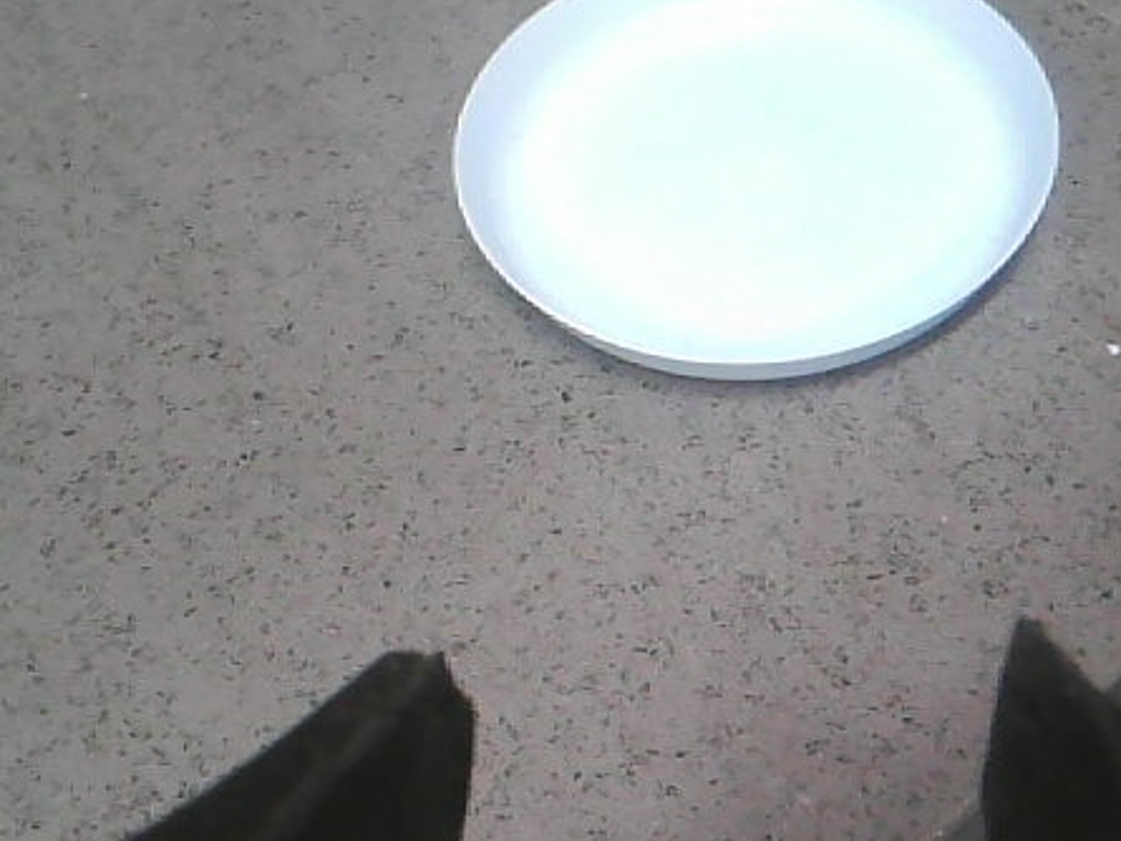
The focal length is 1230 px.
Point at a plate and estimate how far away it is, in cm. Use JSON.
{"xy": [751, 157], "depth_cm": 39.3}
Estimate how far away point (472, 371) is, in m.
0.359
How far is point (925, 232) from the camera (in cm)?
37.1
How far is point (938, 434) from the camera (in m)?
0.337
